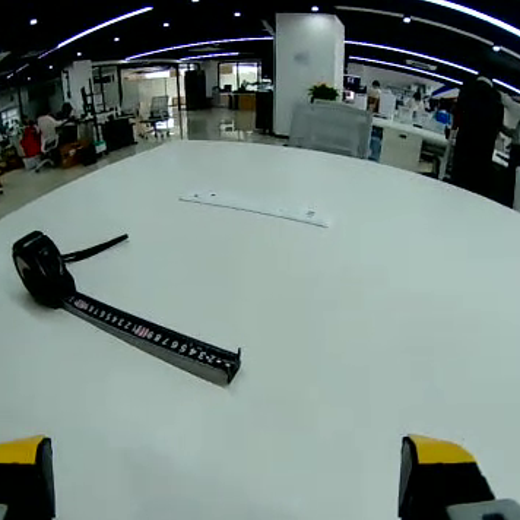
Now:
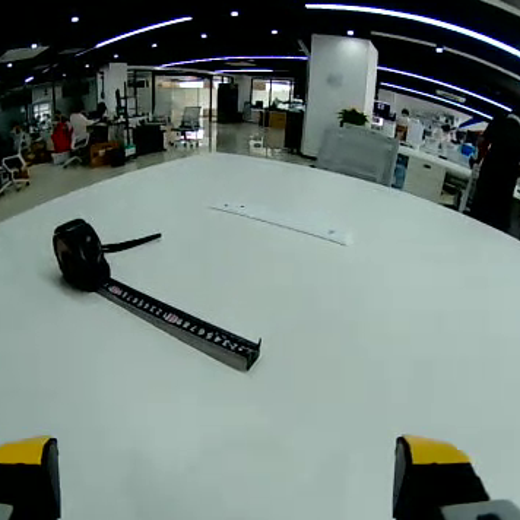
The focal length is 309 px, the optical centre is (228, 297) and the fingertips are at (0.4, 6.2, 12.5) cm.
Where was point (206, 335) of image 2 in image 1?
[180, 348]
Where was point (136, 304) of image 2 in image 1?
[104, 318]
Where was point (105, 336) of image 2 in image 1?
[74, 358]
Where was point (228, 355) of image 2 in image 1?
[206, 369]
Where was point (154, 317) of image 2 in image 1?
[123, 332]
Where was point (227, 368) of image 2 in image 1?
[206, 384]
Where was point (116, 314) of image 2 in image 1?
[84, 331]
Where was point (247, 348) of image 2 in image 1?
[226, 359]
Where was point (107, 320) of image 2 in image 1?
[76, 338]
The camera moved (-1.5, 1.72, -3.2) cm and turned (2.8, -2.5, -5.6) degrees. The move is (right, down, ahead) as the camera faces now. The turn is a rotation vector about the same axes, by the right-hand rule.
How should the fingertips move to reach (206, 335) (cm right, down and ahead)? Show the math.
Match in image 1: (180, 348)
Lens distortion: small
With the camera's turn undone = (180, 348) rotated by (-2.8, 2.5, 5.6) degrees = (188, 359)
Parallax in y = 359 - 335 = 24 px
Pixels from centre = 359 - 297 = 62 px
Depth = (focal length * move down - pixels from centre * move ahead) / parallax = (309 * 1.72 - 62 * (-3.2)) / 24 = (531.48 - (-198.4)) / 24 = 729.88 / 24 = 30.4 cm
Right of the camera = (x - centre x) * depth / focal length = (206 - 228) * 30.4 / 309 = -2.2 cm
Down from the camera = (y - centre y) * depth / focal length = (335 - 297) * 30.4 / 309 = 3.7 cm
Offset = (right, down, depth) - fingertips = (-2.2, 3.7, 30.4) - (0.4, 6.2, 12.5) = (-2.6, -2.5, 17.9) cm
Is that point where the fingertips would close? no
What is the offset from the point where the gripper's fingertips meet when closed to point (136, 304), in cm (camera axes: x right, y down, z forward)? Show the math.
Match in image 1: (104, 318)
Lens distortion: too large to triangulate
Estimated depth ~ 35.3 cm
Right of the camera ~ -10.8 cm
Down from the camera ~ 0.9 cm
Offset = (right, down, depth) - fingertips = (-10.8, 0.9, 35.3) - (0.4, 6.2, 12.5) = (-11.2, -5.3, 22.8) cm
Is that point where the fingertips would close? no
